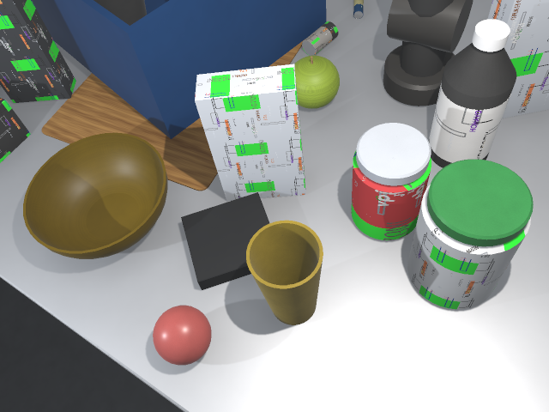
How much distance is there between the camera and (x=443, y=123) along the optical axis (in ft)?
1.839

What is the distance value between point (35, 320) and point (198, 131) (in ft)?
3.785

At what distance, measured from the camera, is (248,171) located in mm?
568

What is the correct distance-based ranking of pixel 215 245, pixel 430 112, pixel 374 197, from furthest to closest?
pixel 430 112, pixel 215 245, pixel 374 197

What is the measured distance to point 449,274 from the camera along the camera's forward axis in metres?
0.456

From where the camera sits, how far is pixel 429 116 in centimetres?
65.5

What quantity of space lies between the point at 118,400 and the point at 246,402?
103.9 centimetres

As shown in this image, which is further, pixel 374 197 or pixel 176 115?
pixel 176 115

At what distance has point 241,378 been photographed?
497 millimetres

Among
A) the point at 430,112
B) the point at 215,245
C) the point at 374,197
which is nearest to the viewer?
the point at 374,197

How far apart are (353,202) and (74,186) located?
34.3 cm

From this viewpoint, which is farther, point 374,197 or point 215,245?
point 215,245

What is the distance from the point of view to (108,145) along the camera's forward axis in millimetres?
627

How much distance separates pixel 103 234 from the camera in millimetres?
603

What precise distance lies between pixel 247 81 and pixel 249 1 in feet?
0.678

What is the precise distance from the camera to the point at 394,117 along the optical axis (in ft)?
2.168

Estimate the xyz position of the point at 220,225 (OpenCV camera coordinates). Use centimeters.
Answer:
(-6.1, 2.1, 57.2)

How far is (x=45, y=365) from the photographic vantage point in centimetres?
145.7

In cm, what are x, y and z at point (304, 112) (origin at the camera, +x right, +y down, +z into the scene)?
(3.9, -12.4, 68.3)

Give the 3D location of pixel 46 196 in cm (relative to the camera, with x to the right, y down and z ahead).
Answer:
(-27.2, -1.1, 60.4)

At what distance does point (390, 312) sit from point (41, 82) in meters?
0.565

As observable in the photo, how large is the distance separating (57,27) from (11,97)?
12.4 centimetres

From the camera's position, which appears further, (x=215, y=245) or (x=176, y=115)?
(x=176, y=115)
